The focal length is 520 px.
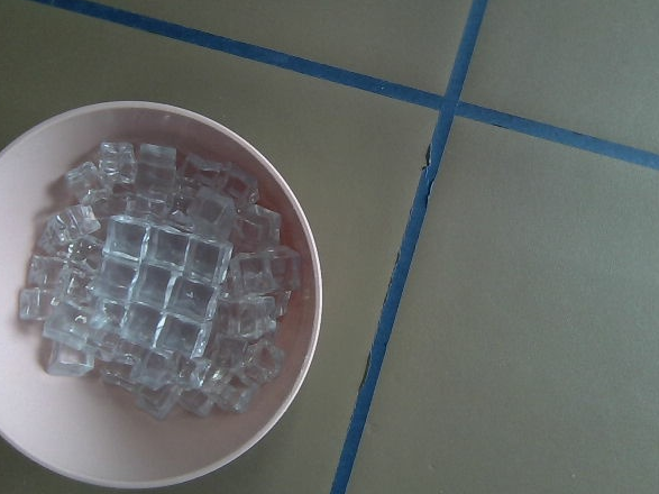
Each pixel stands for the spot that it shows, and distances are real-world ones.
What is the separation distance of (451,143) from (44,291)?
11.00 inches

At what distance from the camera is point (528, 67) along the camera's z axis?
0.353 metres

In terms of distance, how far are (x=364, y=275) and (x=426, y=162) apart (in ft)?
0.291

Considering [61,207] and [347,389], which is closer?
[61,207]

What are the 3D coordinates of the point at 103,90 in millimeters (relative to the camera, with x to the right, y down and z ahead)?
(-158, -110, 364)

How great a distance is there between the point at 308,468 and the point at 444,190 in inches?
8.46

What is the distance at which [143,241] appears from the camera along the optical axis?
1.012 feet

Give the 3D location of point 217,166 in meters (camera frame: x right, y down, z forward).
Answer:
(-0.068, -0.049, 0.315)

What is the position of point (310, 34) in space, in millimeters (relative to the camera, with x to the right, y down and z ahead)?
(-13, -147, 358)

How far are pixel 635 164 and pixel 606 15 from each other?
0.103m

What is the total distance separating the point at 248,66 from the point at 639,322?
320 mm

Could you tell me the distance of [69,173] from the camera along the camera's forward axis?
31.3 cm

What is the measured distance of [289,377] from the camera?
28.6 centimetres

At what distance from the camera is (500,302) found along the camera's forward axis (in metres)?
0.355

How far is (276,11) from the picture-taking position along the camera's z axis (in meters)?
0.359

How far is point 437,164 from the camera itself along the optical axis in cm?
35.6

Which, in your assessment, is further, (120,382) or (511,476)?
(511,476)

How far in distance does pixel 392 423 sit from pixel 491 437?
68 mm

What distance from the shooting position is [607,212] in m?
0.352

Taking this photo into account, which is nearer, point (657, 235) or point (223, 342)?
point (223, 342)

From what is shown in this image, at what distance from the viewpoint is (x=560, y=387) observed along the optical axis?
13.97 inches
